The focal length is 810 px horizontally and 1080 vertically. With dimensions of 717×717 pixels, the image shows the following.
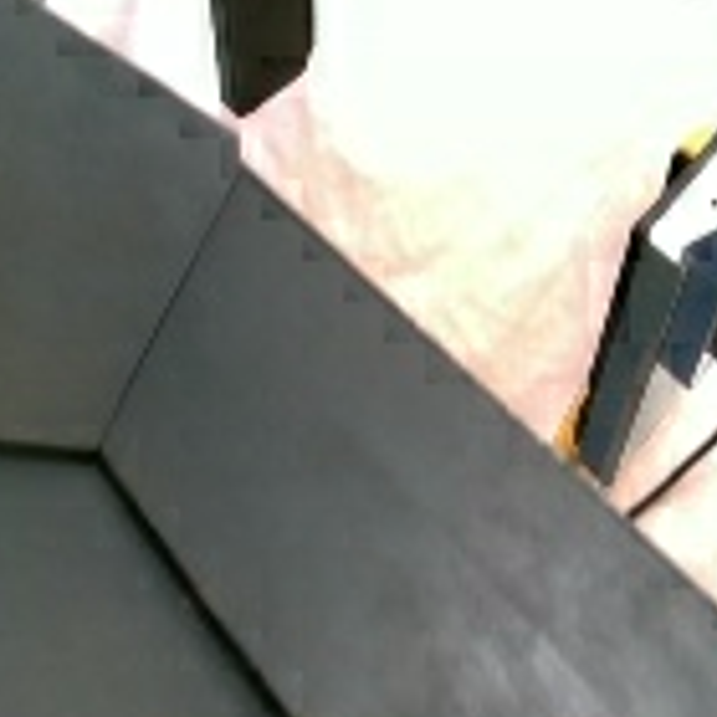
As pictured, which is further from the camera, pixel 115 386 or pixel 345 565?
pixel 115 386

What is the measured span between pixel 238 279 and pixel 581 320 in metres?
0.245

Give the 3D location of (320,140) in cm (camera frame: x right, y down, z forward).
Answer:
(-3.3, -14.0, 69.7)

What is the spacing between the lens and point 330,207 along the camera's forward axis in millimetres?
680

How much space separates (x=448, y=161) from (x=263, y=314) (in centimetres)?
18.3

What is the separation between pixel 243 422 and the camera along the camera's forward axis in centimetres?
49.8

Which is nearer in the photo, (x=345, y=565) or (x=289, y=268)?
(x=345, y=565)

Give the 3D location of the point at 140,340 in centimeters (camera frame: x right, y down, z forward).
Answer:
(-14.2, -0.9, 52.6)

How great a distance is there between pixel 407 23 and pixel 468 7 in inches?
2.11

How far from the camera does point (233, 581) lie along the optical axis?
1.441 feet

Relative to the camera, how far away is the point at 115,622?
0.392 m

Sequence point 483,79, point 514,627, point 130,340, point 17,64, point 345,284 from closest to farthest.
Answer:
1. point 514,627
2. point 17,64
3. point 130,340
4. point 345,284
5. point 483,79

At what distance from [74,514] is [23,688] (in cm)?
12.5

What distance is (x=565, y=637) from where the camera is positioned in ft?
1.376

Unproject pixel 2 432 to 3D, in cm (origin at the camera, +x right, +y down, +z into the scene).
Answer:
(-19.3, 3.0, 43.5)

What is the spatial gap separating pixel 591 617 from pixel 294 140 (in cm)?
41.9

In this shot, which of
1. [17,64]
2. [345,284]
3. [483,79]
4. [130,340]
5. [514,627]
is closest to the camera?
[514,627]

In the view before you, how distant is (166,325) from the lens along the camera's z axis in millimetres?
544

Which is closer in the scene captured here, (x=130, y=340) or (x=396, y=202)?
(x=130, y=340)

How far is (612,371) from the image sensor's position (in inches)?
4.76

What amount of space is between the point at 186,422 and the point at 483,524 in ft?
0.615

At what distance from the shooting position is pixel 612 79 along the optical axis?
0.576 metres

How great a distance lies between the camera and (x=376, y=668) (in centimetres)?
41.1
